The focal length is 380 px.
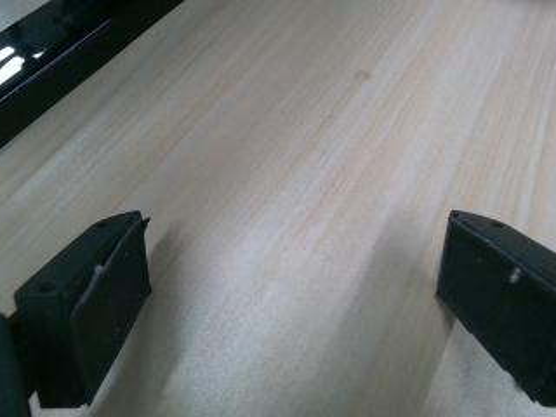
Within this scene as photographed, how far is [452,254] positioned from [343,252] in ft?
0.102

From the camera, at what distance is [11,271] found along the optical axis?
0.100m

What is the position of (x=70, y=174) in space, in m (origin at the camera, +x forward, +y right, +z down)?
(0.116, -0.066, -0.011)

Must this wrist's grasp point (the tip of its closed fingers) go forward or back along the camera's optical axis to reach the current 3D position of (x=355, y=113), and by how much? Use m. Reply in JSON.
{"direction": "forward", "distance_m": 0.022}

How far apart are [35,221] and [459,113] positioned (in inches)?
5.72

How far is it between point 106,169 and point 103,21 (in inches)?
2.33

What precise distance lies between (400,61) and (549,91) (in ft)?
0.182

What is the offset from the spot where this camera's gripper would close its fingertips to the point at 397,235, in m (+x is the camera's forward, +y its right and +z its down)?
(0.000, 0.032, 0.001)

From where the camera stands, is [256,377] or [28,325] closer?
[28,325]

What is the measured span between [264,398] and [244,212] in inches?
2.00

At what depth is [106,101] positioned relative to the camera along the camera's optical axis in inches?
5.16

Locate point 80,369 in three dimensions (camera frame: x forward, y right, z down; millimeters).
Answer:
(60, -32, 26)

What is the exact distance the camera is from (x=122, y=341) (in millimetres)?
76

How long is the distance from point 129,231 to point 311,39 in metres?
0.114

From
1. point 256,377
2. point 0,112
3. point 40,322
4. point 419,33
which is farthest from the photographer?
point 419,33

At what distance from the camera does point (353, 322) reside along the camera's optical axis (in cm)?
10.1

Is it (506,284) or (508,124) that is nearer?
(506,284)

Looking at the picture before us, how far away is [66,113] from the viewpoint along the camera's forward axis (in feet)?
0.417

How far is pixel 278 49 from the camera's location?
149 mm

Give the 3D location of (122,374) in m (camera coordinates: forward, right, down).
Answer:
(0.090, -0.038, 0.041)

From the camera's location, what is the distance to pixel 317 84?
0.142 metres

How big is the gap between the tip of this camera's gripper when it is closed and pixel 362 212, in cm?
2.3

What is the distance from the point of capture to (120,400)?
88mm

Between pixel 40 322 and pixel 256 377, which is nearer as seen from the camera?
pixel 40 322

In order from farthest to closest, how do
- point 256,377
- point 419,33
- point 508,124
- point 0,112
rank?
point 419,33
point 508,124
point 0,112
point 256,377

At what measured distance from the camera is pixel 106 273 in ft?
0.223

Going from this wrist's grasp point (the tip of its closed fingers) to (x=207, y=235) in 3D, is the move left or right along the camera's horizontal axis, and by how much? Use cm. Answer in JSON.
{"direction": "left", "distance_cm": 2.4}
